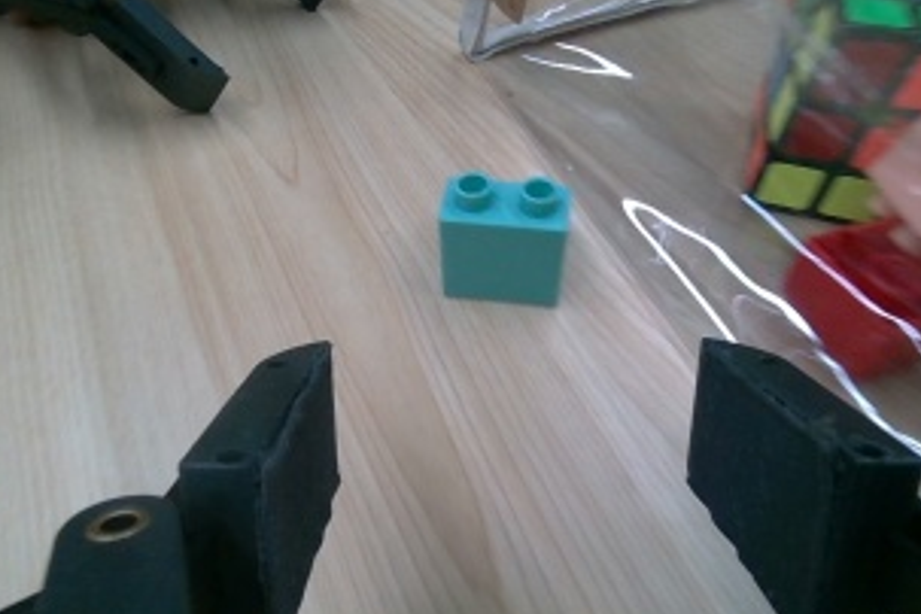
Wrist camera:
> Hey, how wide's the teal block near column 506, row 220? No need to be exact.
about 1 inch
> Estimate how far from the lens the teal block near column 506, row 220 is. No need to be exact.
about 6 inches
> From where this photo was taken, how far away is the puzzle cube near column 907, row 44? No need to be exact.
about 6 inches
